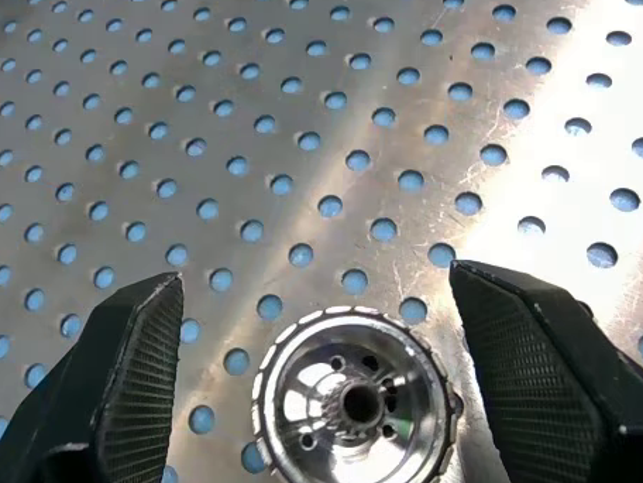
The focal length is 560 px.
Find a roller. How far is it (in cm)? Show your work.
Position in the image: (356, 410)
Edge pixels: (275, 475), (434, 356)
Apparent size = sqrt((434 - 275)^2 + (475 - 356)^2) = 199 px
Real size ≈ 3.9 cm
Depth = focal length * real size / apparent size = 560 * 3.9 / 199 = 11.0 cm
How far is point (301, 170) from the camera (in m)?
0.152
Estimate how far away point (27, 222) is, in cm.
16.7
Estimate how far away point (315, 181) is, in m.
0.149
